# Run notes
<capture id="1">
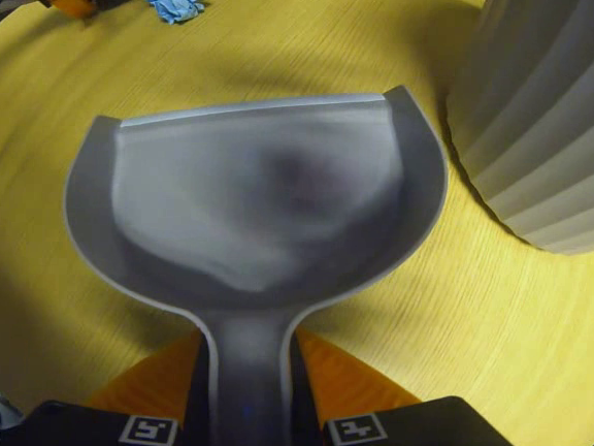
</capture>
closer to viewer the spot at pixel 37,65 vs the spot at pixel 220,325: The spot at pixel 220,325.
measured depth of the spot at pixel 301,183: 17.3 centimetres.
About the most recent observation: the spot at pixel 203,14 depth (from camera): 23.6 centimetres.
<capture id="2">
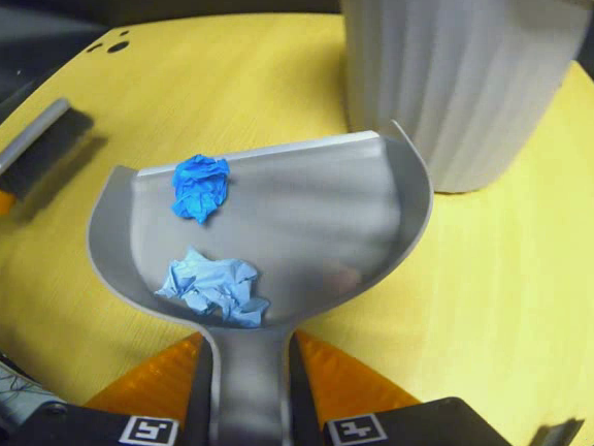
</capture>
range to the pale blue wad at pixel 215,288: 16.4 centimetres.
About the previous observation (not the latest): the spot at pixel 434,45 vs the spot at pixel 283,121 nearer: The spot at pixel 283,121.
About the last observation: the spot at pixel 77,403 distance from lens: 15.1 centimetres.
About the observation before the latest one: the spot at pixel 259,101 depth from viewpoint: 17.3 centimetres.
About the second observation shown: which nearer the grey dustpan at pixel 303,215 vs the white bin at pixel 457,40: The white bin.
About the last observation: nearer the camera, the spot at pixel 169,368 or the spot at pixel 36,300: The spot at pixel 169,368.
